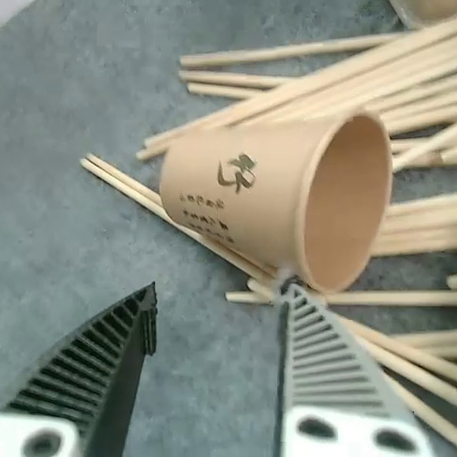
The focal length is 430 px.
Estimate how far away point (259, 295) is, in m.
0.219
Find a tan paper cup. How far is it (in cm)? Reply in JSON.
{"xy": [294, 194], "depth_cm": 14.5}
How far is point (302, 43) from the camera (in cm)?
26.2
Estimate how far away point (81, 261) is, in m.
0.288
